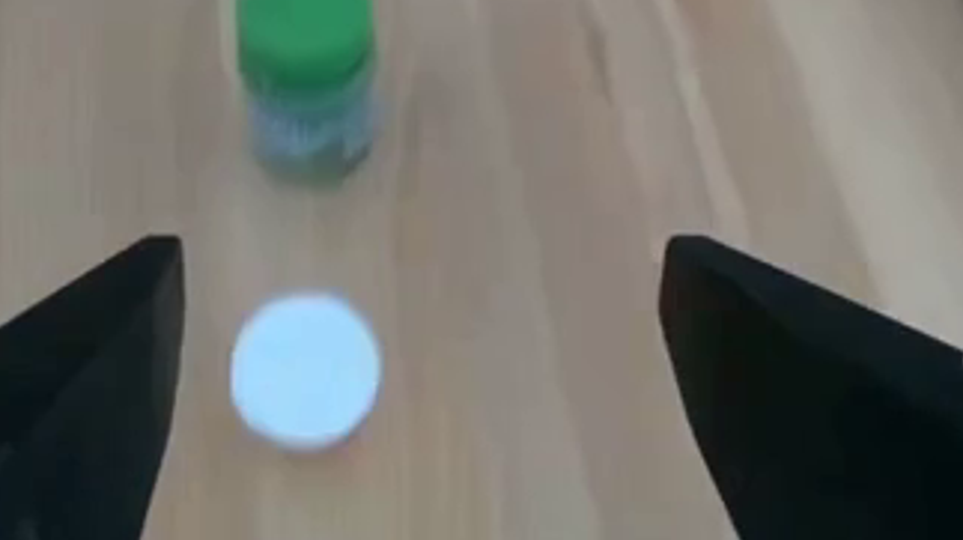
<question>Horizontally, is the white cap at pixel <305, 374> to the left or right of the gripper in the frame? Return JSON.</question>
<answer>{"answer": "left"}</answer>
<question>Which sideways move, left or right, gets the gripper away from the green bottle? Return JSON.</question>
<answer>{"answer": "right"}</answer>
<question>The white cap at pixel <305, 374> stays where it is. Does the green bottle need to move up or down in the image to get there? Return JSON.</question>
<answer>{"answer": "down"}</answer>
